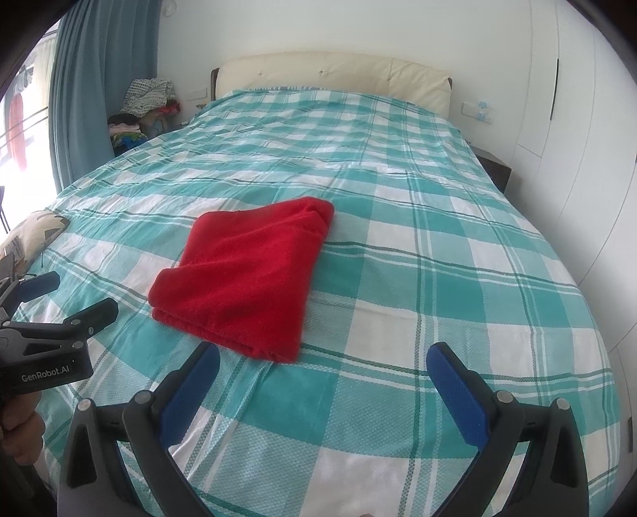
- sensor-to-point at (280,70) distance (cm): 117.7
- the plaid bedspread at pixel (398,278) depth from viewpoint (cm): 30.9
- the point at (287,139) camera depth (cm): 86.5
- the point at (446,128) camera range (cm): 104.6
